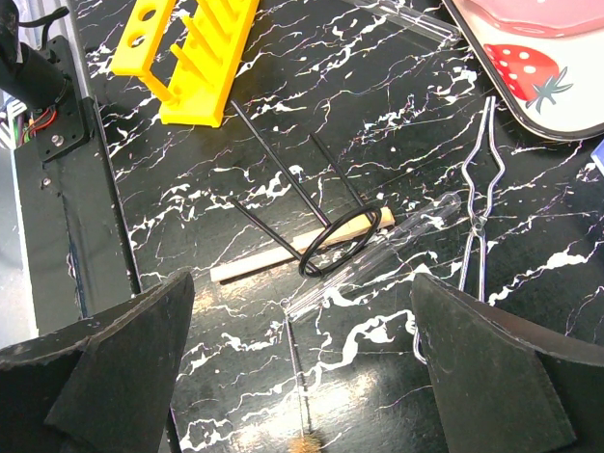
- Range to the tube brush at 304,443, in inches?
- 11.4 inches.
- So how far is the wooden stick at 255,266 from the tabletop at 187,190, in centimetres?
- 12.5 centimetres.
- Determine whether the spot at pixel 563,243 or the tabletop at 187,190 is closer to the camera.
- The spot at pixel 563,243.
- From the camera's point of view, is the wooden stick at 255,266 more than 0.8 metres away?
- No.
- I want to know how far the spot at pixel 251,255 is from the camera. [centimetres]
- 36.5 centimetres.
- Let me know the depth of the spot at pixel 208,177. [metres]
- 0.406 metres.
